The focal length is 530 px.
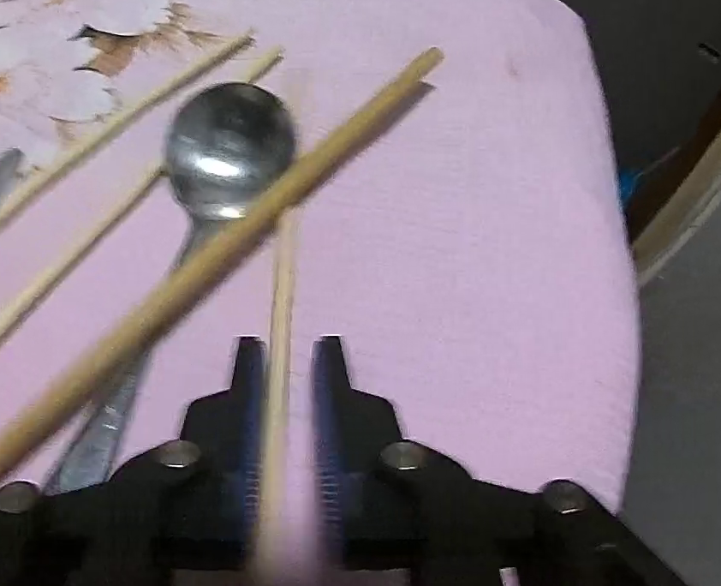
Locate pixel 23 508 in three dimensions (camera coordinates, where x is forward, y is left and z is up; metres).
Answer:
(0.059, 0.046, -0.033)

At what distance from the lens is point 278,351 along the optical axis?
0.439 ft

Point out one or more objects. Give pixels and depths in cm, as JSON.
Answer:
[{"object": "thin chopstick", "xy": [282, 295], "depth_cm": 14.3}]

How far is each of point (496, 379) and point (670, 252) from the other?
0.961 metres

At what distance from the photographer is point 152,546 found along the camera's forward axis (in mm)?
59

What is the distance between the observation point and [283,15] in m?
0.230

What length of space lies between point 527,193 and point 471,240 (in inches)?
1.64

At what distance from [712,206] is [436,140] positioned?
0.864 m

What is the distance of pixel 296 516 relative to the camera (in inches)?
4.47

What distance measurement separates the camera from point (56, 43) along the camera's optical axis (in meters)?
0.177

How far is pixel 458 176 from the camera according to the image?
19.2cm

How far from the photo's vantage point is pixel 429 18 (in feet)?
0.875

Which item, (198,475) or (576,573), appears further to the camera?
(198,475)

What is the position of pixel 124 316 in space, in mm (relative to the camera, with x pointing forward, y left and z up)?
(129, 62, -7)

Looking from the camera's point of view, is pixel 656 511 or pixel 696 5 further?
pixel 696 5

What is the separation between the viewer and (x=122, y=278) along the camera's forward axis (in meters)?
0.136

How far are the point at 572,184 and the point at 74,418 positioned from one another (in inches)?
7.96

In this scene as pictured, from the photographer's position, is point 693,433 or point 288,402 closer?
point 288,402
